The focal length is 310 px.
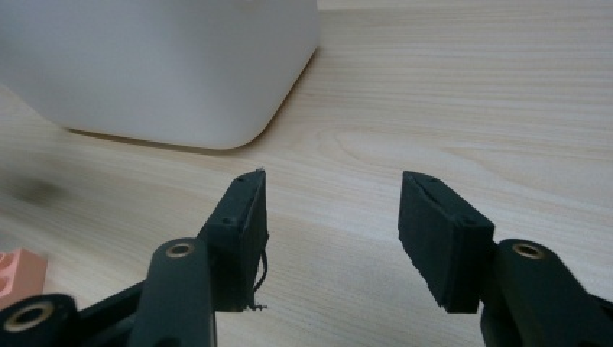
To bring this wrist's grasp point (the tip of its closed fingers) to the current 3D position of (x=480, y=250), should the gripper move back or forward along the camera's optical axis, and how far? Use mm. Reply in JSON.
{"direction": "back", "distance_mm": 43}

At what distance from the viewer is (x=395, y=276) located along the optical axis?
14.6 cm

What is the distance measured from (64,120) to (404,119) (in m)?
0.28

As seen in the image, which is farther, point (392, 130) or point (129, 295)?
point (392, 130)

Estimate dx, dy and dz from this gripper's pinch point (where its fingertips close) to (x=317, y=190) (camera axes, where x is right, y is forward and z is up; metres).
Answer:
(-0.002, 0.077, -0.001)

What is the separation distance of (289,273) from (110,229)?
13.0cm

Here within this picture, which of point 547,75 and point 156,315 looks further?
point 547,75

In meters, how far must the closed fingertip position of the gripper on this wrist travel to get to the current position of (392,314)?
0.07

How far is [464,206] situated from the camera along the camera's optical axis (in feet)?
0.25

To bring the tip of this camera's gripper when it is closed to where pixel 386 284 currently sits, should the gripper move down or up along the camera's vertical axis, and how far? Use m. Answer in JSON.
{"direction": "down", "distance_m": 0.043}

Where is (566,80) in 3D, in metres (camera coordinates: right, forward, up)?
(0.170, 0.203, 0.061)

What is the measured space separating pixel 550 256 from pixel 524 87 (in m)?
0.19

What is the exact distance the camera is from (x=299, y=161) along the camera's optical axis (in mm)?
207

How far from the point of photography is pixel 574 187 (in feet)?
0.51

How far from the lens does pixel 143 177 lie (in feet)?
0.76

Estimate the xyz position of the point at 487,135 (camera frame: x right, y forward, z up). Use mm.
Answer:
(110, 188, 24)

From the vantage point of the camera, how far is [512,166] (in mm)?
170

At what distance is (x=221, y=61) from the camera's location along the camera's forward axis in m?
0.17

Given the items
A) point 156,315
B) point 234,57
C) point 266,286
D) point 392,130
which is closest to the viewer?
point 156,315

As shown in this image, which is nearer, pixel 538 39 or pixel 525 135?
pixel 525 135

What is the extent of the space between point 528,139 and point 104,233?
0.27m

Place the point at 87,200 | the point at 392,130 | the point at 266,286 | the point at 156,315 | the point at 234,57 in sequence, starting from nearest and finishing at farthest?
the point at 156,315, the point at 266,286, the point at 234,57, the point at 392,130, the point at 87,200

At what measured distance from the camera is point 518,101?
0.20 metres

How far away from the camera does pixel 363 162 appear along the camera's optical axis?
0.20 meters

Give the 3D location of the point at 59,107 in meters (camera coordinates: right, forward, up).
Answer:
(-0.199, 0.253, 0.054)

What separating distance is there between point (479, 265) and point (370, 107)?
0.17m

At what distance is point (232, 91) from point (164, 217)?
0.09 m
